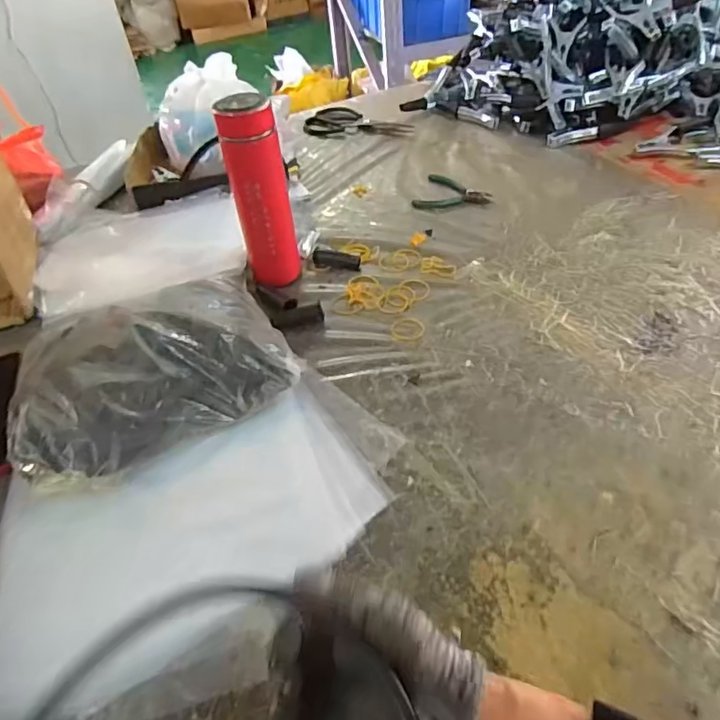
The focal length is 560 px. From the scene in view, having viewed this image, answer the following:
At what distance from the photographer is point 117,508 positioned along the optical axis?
504 mm

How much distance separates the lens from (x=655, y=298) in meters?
0.65

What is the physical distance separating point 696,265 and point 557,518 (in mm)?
412

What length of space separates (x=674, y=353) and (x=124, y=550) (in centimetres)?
55.9

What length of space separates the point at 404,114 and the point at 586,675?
95.1 cm

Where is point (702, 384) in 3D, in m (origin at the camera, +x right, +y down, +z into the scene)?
(0.341, 0.022, 0.553)

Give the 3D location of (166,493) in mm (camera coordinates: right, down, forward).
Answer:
(-169, 113, 517)

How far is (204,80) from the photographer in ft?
2.69

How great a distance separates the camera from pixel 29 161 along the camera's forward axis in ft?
2.67

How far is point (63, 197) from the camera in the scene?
2.788 ft

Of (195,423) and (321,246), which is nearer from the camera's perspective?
(195,423)

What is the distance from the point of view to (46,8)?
1.25 metres

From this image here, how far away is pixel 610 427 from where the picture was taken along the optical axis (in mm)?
527

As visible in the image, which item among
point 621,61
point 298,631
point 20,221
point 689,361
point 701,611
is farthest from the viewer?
point 621,61

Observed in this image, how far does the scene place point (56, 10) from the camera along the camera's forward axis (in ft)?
4.16

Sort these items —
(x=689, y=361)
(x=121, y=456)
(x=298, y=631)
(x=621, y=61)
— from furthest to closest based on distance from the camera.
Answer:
1. (x=621, y=61)
2. (x=689, y=361)
3. (x=121, y=456)
4. (x=298, y=631)

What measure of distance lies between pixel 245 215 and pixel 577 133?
61.5 centimetres

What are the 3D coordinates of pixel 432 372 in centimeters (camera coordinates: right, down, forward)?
(7.7, 1.0, 59.2)

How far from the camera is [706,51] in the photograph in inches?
36.58

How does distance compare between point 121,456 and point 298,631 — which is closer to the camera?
point 298,631

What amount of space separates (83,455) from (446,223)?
0.54 m

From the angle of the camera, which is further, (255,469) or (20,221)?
(20,221)

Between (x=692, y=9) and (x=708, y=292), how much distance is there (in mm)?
591
